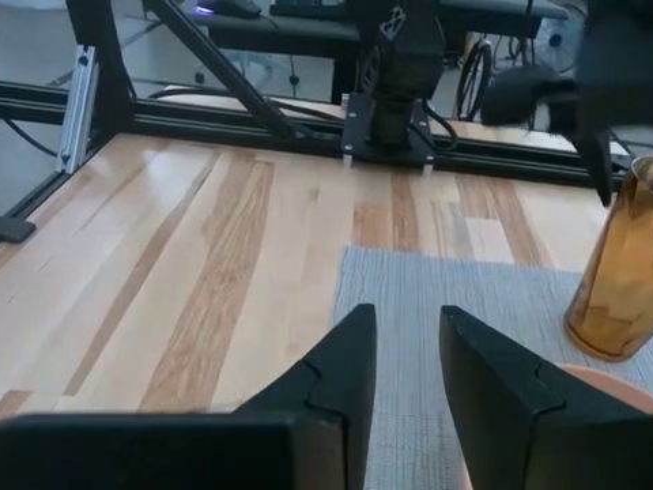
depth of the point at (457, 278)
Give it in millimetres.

414mm

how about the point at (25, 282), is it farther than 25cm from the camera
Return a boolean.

true

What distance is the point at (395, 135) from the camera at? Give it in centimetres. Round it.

56cm

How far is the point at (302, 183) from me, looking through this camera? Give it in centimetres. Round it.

54cm

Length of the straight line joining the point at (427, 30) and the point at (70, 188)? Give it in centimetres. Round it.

42cm

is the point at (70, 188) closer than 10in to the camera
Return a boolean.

false

